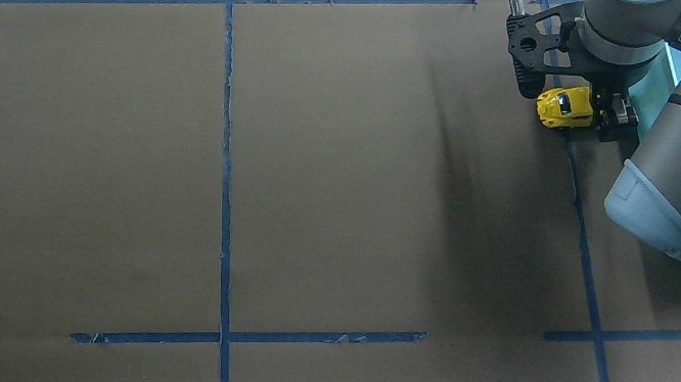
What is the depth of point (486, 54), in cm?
87.6
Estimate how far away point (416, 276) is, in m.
0.79
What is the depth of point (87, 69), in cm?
86.1
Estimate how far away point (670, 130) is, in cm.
53.9
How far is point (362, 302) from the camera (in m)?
0.77
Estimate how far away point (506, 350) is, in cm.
75.6
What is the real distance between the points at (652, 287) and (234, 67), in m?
0.53
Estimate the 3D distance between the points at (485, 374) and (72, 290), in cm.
44.4
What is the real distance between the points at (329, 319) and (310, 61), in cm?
29.8
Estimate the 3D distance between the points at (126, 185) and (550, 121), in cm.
49.7
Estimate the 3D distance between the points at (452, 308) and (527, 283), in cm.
9.1
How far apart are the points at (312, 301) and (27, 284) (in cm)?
30.8
